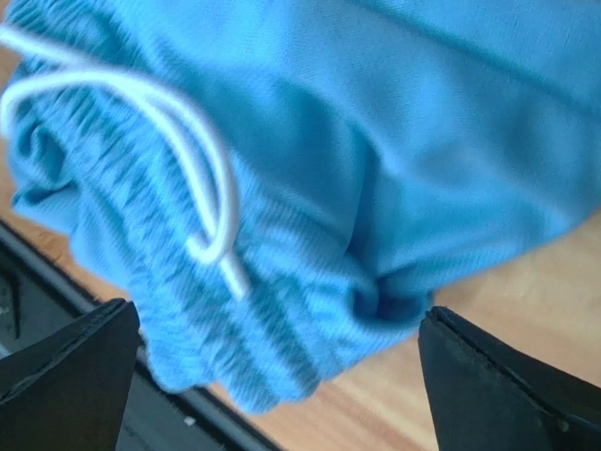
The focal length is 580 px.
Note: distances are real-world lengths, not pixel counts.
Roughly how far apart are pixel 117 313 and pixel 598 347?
0.156 m

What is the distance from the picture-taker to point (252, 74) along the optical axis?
182mm

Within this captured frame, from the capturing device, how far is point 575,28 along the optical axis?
5.68 inches

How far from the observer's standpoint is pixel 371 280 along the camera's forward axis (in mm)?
201

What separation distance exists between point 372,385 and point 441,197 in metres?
0.113

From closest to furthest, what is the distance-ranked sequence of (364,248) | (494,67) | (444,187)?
(494,67)
(444,187)
(364,248)

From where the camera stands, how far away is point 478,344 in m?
0.111

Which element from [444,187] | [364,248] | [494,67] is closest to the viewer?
[494,67]

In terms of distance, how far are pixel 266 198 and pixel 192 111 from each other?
36 mm

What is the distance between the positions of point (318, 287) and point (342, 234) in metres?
0.022

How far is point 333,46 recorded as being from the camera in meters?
0.165

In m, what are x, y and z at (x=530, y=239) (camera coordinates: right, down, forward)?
(0.073, 0.005, 0.185)

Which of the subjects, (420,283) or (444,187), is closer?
(444,187)

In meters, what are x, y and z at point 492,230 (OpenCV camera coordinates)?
(0.061, 0.002, 0.186)

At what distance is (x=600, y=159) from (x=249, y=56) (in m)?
0.104

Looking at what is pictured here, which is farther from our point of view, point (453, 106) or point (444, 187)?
point (444, 187)

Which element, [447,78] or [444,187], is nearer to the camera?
[447,78]

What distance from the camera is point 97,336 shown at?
121 mm

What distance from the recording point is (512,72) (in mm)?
154

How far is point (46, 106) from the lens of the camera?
0.751 feet

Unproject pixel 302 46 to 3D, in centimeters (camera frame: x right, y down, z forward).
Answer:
(0.0, -5.1, 16.7)

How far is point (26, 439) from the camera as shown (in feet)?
0.284

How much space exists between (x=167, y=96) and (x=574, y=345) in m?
0.160
